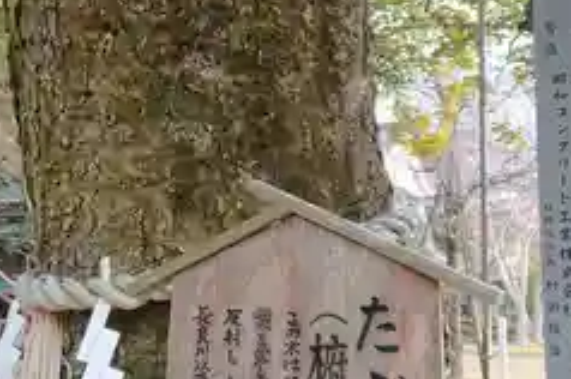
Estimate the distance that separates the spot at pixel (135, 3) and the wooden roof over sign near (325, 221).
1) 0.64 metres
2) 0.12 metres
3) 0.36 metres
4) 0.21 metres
1
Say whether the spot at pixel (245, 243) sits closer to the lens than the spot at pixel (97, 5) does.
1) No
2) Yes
2
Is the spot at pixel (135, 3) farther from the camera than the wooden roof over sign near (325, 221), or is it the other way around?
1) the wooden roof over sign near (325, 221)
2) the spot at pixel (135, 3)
2
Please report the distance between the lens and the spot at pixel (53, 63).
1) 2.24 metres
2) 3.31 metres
1
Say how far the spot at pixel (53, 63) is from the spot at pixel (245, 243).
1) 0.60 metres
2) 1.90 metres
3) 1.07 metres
1
